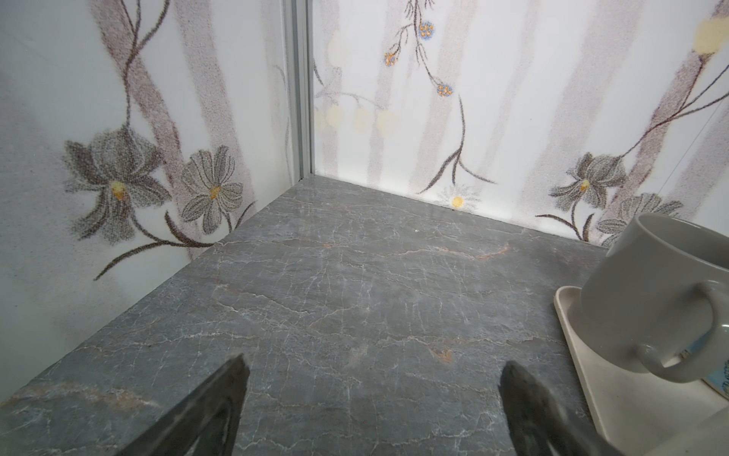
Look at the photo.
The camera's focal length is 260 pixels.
1. how far away is point [196, 292] from the camera in this shot
Tell me briefly.
The depth of point [196, 292] is 25.0 cm.
2. What's the camera's distance to point [348, 323]? Tell me briefly.
In camera coordinates, point [348, 323] has a depth of 24.2 cm.
3. What's the camera's distance to point [660, 107]? Tell me briefly.
The scene depth at point [660, 107] is 35.1 cm.
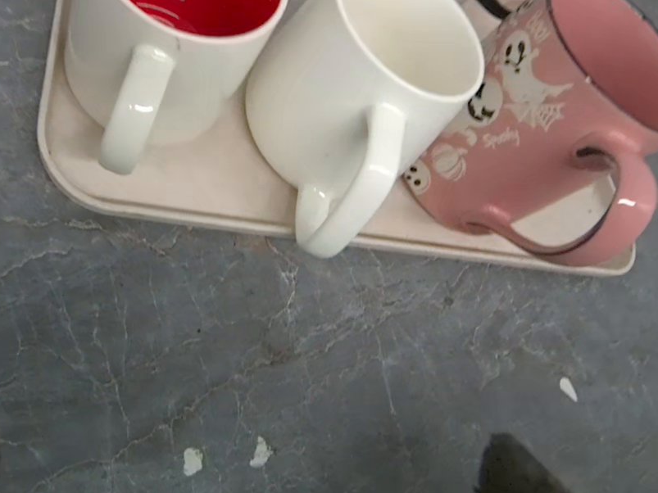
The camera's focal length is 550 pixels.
4. how far away is point [85, 65] from the camera in this shot
Tell me briefly.
The depth of point [85, 65] is 20.8 cm.
5. What's the camera's distance to point [92, 93]? Tell me briefly.
In camera coordinates, point [92, 93] has a depth of 21.7 cm.
6. What's the camera's distance to point [642, 439]? Tell me briefly.
The scene depth at point [642, 439] is 36.3 cm.
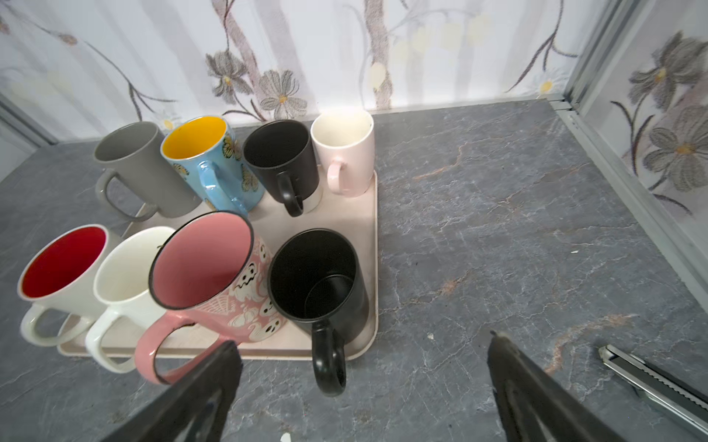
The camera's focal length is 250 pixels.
7. how far away is point [651, 358] from the camera in this shot
Tell me briefly.
The depth of point [651, 358] is 23.4 cm.
8. What's the camera's distance to point [142, 380]? Tell me briefly.
In camera coordinates, point [142, 380] has a depth of 27.0 cm.
9. What's the camera's distance to point [108, 381]? Tell me briefly.
The scene depth at point [108, 381] is 27.3 cm.
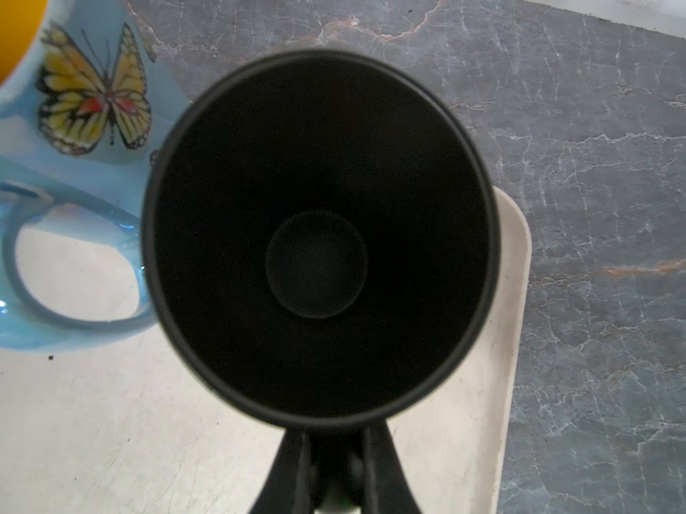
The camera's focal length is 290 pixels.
10. how far away is point [231, 467] from the camera in this shot
Tell me briefly.
The depth of point [231, 467] is 15.8 cm.
11. What's the camera's distance to point [444, 39]? Tell me briefly.
In camera coordinates, point [444, 39] has a depth of 20.3 cm.
12. What's the camera's distance to point [407, 33]? Tell me briefly.
The scene depth at point [407, 33] is 20.2 cm.
